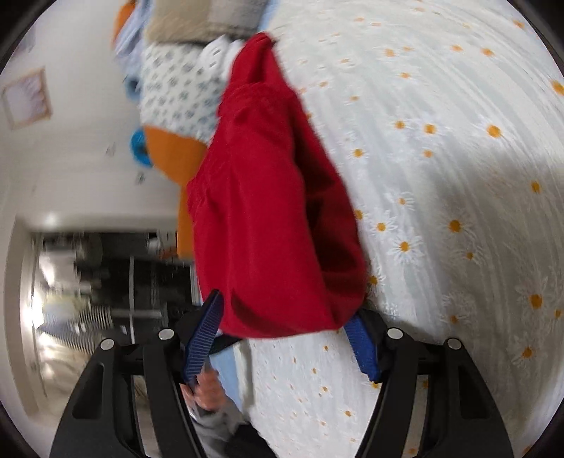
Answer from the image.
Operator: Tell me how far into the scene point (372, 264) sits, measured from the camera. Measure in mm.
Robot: Roughly 102 mm from the viewpoint.
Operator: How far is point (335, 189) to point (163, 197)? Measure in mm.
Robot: Close to 1628 mm.
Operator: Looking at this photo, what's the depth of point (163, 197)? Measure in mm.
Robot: I'd estimate 1437 mm.
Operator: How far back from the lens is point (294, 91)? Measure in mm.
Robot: That's 167 mm.
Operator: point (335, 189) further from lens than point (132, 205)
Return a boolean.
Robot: false
